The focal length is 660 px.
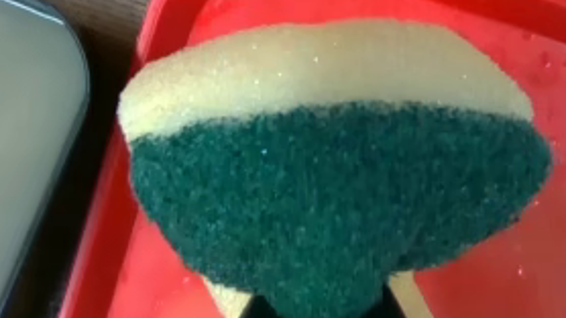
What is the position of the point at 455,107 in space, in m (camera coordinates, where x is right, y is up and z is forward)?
(0.021, 0.006, 0.079)

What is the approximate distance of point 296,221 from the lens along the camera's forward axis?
7.5cm

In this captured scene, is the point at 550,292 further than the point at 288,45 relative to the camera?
Yes

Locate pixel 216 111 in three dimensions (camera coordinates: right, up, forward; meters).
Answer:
(-0.007, 0.006, 0.077)

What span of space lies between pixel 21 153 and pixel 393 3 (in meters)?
0.131

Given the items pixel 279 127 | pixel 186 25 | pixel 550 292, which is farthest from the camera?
pixel 550 292

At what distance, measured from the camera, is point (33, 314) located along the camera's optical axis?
0.235 meters

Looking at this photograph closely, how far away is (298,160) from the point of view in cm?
7.4

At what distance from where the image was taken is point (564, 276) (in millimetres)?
241

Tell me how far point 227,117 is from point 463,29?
6.40 inches

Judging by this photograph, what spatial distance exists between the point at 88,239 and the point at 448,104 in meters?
0.163

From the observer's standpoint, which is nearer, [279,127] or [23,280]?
[279,127]

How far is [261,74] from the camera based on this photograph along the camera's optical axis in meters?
0.079

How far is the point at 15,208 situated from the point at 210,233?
166mm

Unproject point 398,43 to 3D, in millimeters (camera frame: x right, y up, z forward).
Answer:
(15, 15, 84)

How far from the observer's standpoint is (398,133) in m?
0.076

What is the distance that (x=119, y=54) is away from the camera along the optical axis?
219mm

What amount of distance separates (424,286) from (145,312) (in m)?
0.097

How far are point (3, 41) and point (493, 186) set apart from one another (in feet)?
0.588

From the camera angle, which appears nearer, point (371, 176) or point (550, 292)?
point (371, 176)

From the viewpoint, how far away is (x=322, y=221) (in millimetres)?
75

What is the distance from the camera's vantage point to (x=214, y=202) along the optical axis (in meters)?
0.077

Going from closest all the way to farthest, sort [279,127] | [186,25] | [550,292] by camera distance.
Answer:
[279,127] → [186,25] → [550,292]
